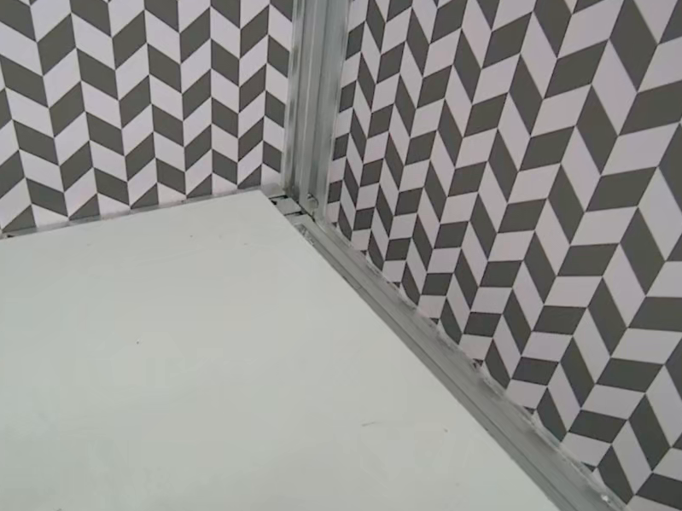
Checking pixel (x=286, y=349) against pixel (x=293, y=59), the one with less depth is pixel (x=286, y=349).
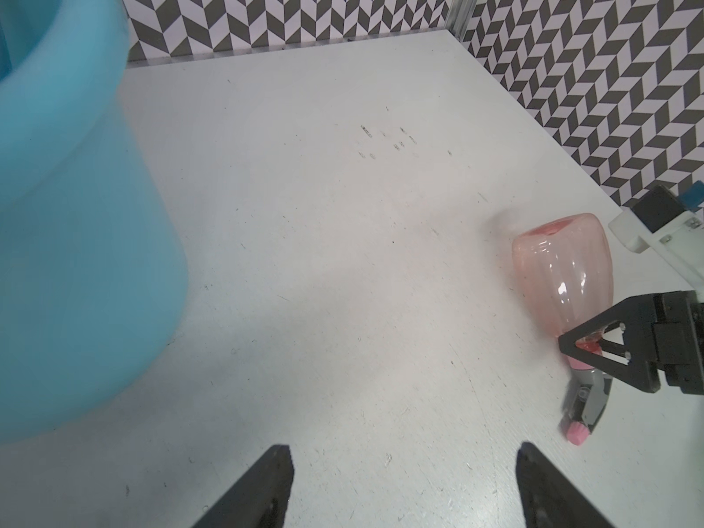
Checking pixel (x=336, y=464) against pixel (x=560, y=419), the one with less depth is pixel (x=336, y=464).
